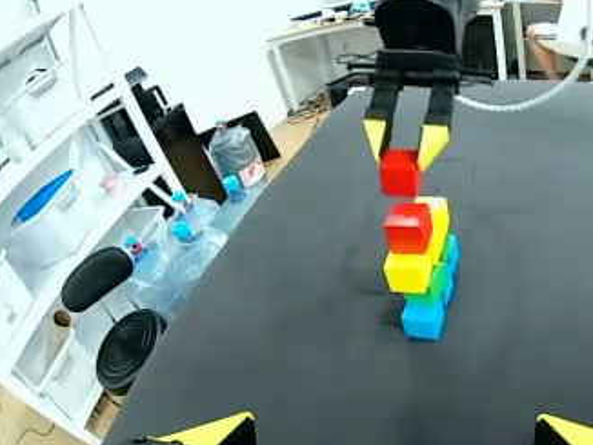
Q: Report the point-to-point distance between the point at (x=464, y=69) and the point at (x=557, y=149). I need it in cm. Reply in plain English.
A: ~30.1 centimetres
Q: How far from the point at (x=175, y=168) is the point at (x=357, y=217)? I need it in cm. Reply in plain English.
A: Roughly 162.4 centimetres.
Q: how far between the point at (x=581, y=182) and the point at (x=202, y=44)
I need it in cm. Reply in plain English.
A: Around 260.8 centimetres, point to point.
